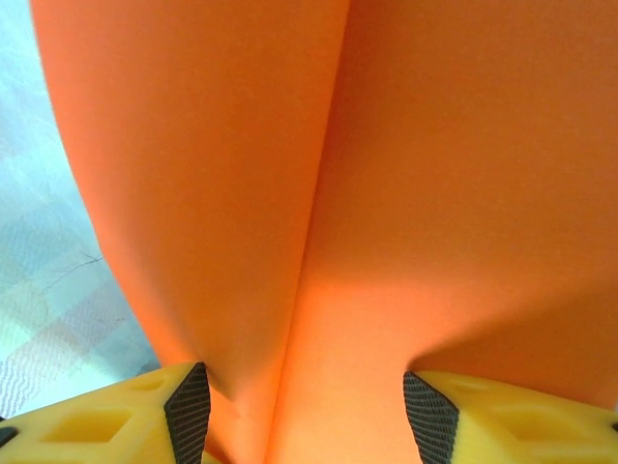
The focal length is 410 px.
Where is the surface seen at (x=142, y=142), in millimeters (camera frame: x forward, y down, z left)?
(78, -17, 32)

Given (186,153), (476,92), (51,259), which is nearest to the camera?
(476,92)

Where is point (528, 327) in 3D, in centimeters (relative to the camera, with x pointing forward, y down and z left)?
(6.9, 1.6, -3.7)

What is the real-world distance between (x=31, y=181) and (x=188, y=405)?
0.094 m

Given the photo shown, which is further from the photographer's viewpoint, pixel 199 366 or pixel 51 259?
pixel 51 259

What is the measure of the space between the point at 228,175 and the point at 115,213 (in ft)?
0.109

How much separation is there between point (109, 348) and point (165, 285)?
10.5cm

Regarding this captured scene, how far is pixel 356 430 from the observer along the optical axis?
0.109 meters

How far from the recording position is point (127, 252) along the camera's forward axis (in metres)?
0.095

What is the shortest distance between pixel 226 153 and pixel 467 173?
4.1 centimetres

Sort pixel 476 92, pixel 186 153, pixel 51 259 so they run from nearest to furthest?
pixel 476 92 < pixel 186 153 < pixel 51 259

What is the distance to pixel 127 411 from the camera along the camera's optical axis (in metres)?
0.070

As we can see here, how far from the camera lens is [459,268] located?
69 mm

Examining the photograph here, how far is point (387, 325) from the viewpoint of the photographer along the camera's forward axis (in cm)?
8.3

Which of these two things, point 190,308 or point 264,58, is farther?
point 190,308

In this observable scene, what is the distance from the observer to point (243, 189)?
76mm

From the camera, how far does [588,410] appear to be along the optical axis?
2.63 inches

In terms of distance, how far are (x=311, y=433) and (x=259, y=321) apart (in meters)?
0.048

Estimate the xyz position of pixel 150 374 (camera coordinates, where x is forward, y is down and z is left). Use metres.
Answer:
(0.083, 0.029, 0.033)

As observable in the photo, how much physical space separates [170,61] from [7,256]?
0.515 feet

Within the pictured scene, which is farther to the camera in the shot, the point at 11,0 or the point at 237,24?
the point at 11,0

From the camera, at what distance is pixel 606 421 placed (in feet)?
0.211

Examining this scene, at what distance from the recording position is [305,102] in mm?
64
